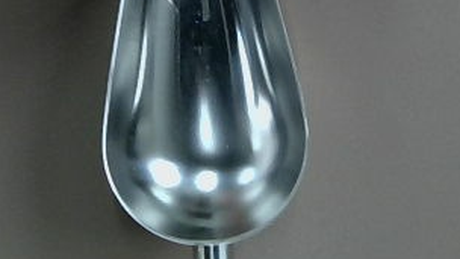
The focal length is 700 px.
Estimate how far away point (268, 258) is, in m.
0.38
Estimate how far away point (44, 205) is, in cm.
37.8
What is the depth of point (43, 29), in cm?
36.5
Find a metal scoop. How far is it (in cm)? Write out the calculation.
Position in the image: (203, 111)
Edges: (107, 176), (289, 199)
Span in pixels = √((289 − 107)² + (199 − 176)²) = 183 px
Physical span ≈ 9.0 cm
Depth = focal length × physical span / span in pixels = 700 × 9.0 / 183 = 34.4 cm
